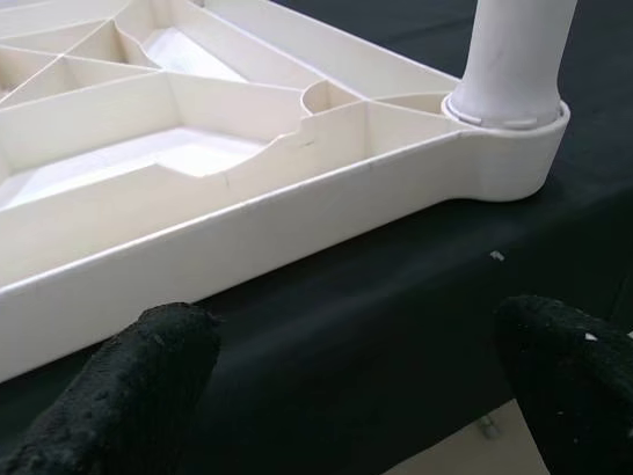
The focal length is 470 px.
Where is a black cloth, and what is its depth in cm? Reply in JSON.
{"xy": [358, 358], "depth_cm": 18.8}
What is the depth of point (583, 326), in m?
0.079
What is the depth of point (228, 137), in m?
0.273
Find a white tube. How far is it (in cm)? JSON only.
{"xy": [506, 92], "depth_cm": 19.8}
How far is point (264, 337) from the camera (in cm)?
17.6
